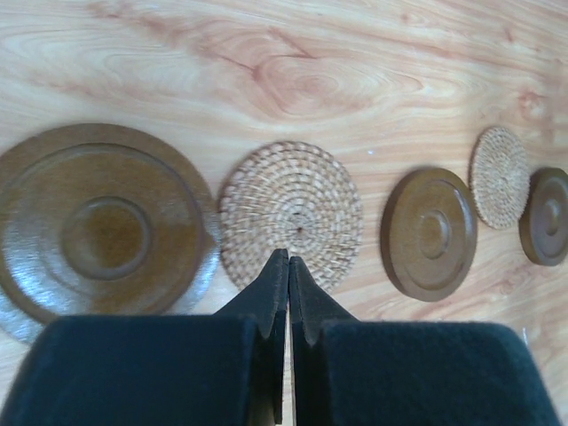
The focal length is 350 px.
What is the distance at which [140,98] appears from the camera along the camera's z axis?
7.02 inches

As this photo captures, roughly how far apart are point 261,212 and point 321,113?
0.08 meters

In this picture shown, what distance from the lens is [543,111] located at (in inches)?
15.06

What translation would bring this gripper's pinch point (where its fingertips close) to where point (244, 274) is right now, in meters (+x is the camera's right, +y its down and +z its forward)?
(-0.026, 0.017, 0.059)

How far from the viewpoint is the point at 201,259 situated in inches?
7.47

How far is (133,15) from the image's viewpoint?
6.90 inches

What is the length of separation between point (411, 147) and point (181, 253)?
0.647 ft

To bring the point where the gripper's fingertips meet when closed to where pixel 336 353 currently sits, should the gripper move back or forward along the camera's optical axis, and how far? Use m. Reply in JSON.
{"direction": "back", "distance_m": 0.117}

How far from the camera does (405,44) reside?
272 mm

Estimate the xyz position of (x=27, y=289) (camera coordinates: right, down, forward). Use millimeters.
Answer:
(-115, 32, 150)

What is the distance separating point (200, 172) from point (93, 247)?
0.07m

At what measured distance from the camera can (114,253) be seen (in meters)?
0.17

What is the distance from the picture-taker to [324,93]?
0.23 metres

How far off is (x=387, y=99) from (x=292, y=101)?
0.09m

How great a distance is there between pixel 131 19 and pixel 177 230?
0.361 ft

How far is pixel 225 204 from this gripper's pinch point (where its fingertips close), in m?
0.07

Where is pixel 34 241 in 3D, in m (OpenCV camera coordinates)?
(-0.113, 0.011, 0.152)

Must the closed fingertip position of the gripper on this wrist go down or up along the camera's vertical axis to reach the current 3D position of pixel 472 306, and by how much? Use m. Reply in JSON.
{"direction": "down", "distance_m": 0.068}

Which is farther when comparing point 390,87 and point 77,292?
point 390,87

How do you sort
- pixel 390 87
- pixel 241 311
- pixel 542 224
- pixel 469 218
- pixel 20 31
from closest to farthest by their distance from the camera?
pixel 241 311
pixel 20 31
pixel 390 87
pixel 469 218
pixel 542 224

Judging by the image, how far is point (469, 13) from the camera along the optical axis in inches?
12.21

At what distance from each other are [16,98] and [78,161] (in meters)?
0.04

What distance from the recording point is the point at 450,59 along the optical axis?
30.0cm

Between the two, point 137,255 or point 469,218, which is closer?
point 137,255

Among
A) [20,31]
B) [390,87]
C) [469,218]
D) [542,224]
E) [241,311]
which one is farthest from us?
[542,224]

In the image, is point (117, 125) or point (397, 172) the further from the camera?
point (397, 172)

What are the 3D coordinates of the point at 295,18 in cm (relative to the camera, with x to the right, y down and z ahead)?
(0.4, -12.8, 22.2)
